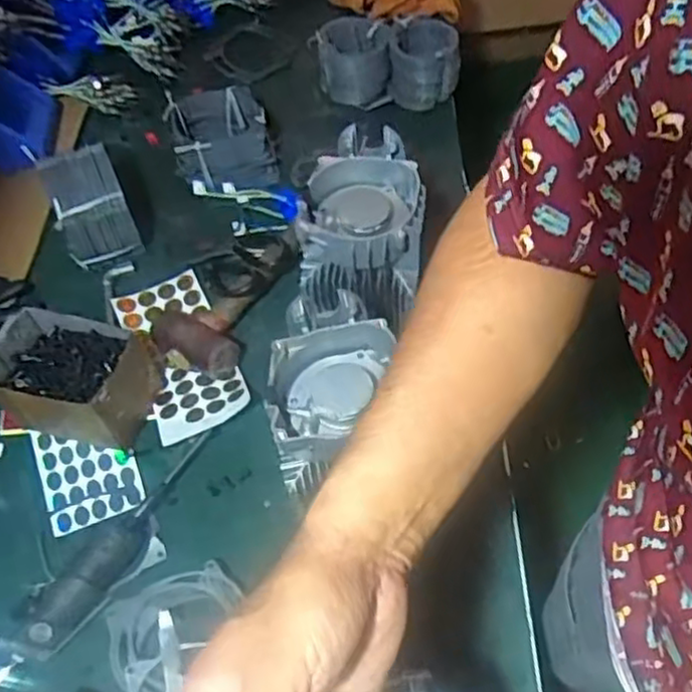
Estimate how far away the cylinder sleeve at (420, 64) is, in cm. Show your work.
Opposite edges: (421, 16), (420, 113)
Real size ≈ 14.5 cm
Size in pixels = √((421 − 420)² + (113 − 16)²) = 97 px
Focal length ≈ 700 px
Depth = focal length × real size / size in pixels = 700 × 14.5 / 97 = 104.6 cm
